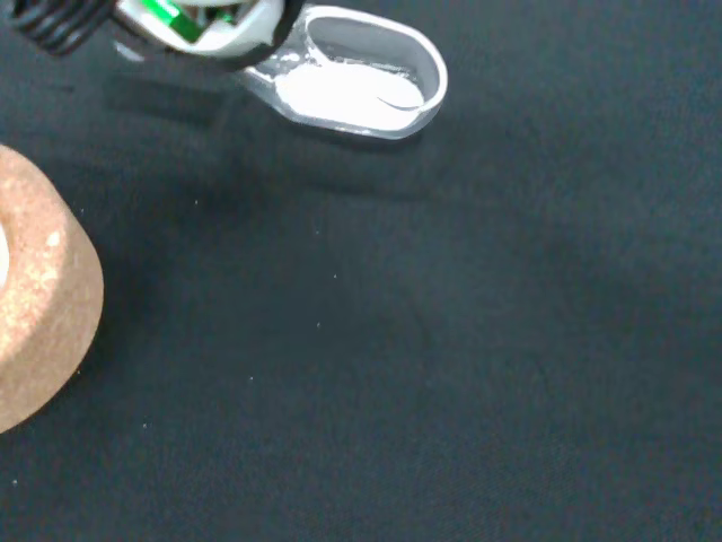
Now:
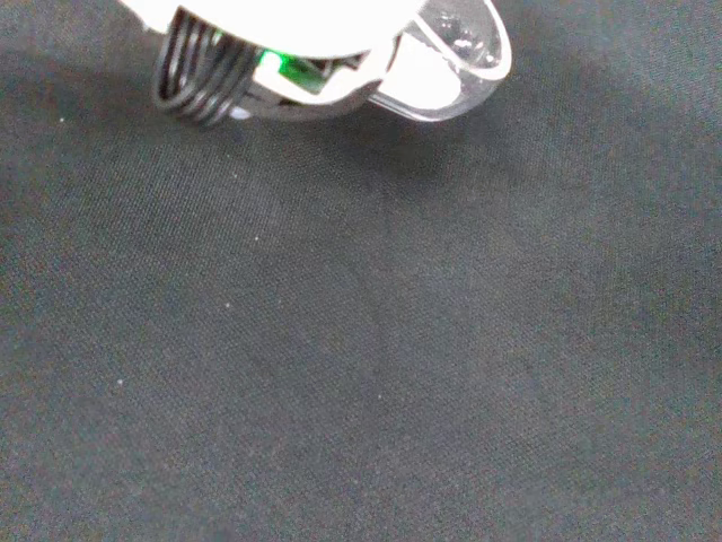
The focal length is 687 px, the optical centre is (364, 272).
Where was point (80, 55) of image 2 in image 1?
[203, 153]
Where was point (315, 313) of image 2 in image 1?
[377, 326]
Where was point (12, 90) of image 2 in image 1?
[160, 182]
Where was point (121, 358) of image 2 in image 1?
[248, 363]
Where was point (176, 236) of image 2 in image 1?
[278, 277]
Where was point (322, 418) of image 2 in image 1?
[386, 399]
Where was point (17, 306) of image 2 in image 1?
[177, 331]
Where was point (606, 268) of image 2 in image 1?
[592, 282]
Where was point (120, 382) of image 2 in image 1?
[248, 379]
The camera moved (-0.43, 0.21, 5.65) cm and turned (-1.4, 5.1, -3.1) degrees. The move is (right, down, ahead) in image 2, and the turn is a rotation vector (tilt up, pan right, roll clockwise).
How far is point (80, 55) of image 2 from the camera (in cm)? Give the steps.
Same point in image 1: (203, 153)
Lens distortion: small
Corrected for the turn = (203, 153) rotated by (1.4, -5.1, 3.1) degrees = (143, 122)
Parallax in y = 122 - 55 = 67 px
Pixels from centre = 122 - 272 = -150 px
Depth = (focal length * move down - pixels from centre * move ahead) / parallax = (687 * 0.21 - (-150) * 5.65) / 67 = (144.27 - (-847.5)) / 67 = 991.77 / 67 = 14.8 cm
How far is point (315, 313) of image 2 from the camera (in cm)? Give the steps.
Same point in image 1: (377, 326)
Lens distortion: small
Corrected for the turn = (377, 326) rotated by (1.4, -5.1, 3.1) degrees = (313, 308)
Parallax in y = 308 - 313 = -5 px, too small to triangulate
Depth by eye ~ 13.8 cm
